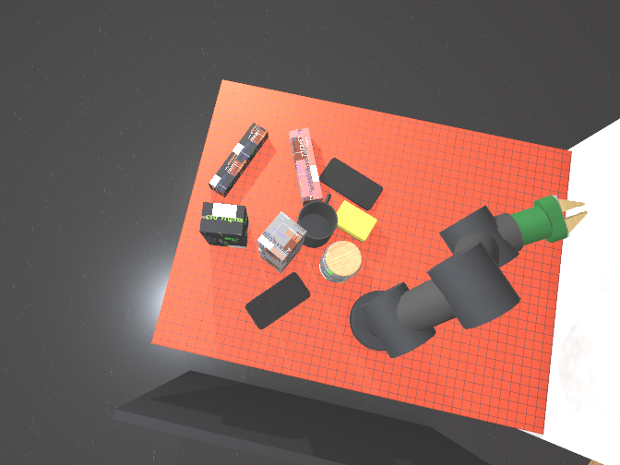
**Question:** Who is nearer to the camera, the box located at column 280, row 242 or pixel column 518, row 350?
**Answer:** the box located at column 280, row 242

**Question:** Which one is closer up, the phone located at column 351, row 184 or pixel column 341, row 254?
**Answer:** pixel column 341, row 254

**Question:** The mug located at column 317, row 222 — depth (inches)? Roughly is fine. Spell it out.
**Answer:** forty-five inches

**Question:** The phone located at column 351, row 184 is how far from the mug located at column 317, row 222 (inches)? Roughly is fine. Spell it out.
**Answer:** five inches

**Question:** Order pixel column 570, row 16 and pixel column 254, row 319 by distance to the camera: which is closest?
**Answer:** pixel column 254, row 319

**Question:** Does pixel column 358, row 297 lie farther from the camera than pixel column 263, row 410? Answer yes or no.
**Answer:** no

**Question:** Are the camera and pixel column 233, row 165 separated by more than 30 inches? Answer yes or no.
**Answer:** yes

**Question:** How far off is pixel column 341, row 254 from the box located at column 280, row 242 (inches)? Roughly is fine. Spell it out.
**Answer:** six inches

